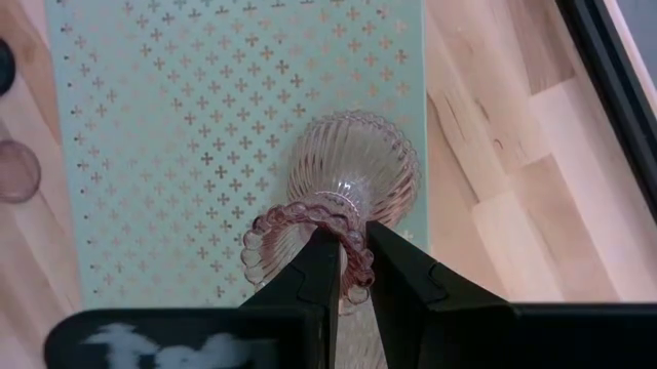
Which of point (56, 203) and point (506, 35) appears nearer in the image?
point (506, 35)

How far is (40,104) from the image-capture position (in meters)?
0.35

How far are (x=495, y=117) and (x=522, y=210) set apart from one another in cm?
8.9

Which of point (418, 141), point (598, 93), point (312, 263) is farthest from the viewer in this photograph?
point (598, 93)

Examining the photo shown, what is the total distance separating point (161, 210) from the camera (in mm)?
200

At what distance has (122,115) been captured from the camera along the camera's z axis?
196mm

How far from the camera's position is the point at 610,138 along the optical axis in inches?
11.47

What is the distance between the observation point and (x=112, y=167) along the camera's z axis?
20.0 centimetres

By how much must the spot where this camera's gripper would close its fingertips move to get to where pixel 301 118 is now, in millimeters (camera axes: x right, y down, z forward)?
(-25, -55, 76)

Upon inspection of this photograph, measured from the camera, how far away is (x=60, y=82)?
0.649 ft

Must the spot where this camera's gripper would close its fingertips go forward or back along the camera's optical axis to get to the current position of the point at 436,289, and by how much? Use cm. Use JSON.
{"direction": "back", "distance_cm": 4.4}

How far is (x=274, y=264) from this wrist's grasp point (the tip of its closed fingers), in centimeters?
2.9

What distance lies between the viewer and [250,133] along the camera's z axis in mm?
190

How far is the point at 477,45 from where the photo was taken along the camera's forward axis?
29.4 centimetres

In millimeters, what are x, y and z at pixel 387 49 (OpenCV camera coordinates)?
(31, -71, 176)

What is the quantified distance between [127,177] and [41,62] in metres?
0.26

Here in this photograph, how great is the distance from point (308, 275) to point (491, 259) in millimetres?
295

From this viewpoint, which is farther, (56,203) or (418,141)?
(56,203)

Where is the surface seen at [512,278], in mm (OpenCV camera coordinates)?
(174, 88, 314)

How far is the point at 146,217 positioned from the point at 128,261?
0.03 meters

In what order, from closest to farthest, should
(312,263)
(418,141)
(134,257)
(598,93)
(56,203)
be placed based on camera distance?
(312,263) < (418,141) < (134,257) < (598,93) < (56,203)

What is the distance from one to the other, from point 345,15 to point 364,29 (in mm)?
13

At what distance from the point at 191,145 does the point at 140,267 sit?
8.3cm

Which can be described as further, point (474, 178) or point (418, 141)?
point (474, 178)

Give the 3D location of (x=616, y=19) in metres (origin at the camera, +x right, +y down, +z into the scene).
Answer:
(0.236, -0.135, 0.272)

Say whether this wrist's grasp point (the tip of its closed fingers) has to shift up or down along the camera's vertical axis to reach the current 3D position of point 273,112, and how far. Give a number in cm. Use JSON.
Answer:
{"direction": "up", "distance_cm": 5.9}

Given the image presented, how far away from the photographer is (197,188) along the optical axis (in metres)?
0.20
